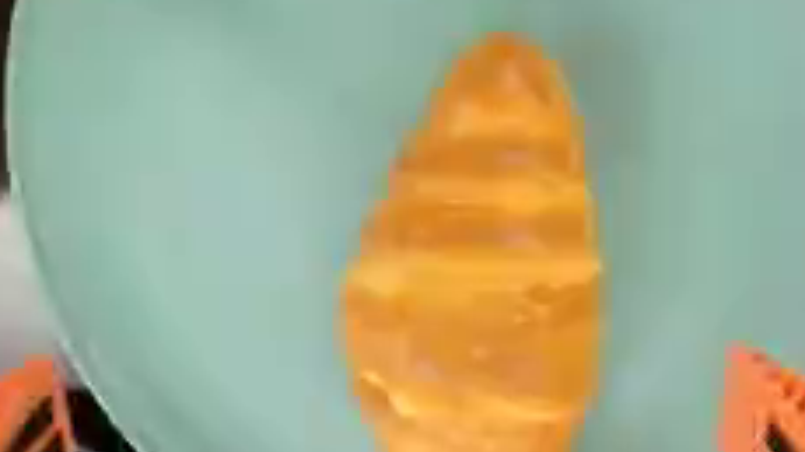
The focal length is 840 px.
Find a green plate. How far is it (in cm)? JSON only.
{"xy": [190, 1], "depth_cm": 24.2}
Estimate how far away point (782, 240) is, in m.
0.197
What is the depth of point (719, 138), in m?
0.200
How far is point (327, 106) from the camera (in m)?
0.237
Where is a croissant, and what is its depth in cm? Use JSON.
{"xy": [470, 306], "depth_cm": 19.3}
